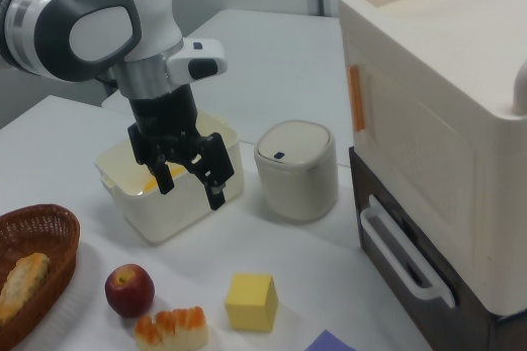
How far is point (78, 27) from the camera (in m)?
0.581
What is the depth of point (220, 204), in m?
0.753
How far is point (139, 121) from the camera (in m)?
0.722
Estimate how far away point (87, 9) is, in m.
0.583
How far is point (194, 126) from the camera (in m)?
0.727
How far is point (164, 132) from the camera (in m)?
0.710
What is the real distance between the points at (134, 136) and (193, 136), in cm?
9.9
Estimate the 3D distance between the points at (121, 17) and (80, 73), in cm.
6.9
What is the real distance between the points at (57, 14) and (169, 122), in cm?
19.2
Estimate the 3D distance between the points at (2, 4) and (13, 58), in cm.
5.7
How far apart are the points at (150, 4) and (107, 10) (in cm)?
6.2
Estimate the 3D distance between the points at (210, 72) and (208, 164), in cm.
10.9
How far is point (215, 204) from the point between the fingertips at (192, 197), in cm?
5.0
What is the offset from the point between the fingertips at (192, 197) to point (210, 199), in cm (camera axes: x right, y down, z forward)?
2.3, -0.3, -4.6
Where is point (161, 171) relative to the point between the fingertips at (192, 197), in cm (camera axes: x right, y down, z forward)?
-4.2, -3.3, 1.2
